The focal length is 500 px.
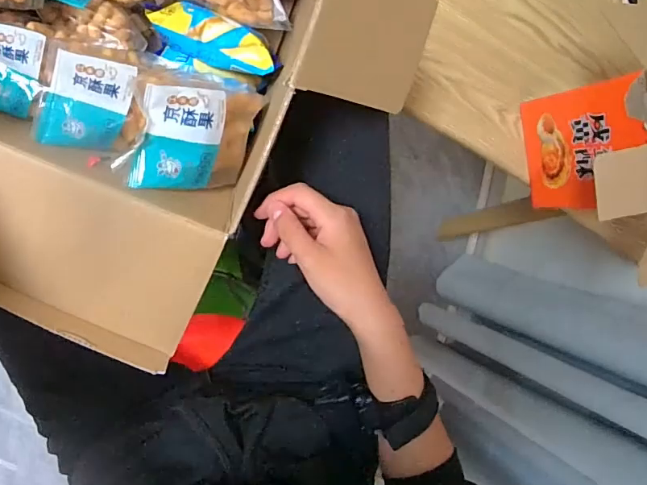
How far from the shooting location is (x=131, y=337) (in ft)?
1.19

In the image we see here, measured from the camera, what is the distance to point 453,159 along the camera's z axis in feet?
4.35

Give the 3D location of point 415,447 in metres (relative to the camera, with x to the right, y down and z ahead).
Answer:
(0.083, 0.159, 0.366)

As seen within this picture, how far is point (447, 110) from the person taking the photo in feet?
1.96

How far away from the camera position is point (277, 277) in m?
0.48

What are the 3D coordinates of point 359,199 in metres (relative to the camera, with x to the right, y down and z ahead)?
(0.034, -0.038, 0.460)

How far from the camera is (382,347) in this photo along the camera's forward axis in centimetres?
35.3

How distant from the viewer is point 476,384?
0.89 m

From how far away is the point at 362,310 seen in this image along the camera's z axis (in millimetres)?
350

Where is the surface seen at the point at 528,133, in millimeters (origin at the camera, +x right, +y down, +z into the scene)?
(279, -126, 604)

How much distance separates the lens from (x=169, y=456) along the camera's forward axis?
0.35m

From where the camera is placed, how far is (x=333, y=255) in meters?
0.34
